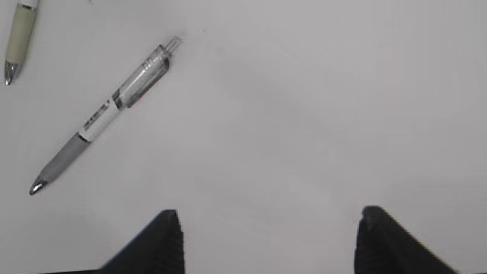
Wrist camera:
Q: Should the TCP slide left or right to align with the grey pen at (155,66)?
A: Left for the grey pen at (155,66).
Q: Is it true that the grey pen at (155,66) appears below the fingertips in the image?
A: No.
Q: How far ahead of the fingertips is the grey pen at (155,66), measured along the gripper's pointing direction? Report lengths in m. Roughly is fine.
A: Looks like 0.20 metres.
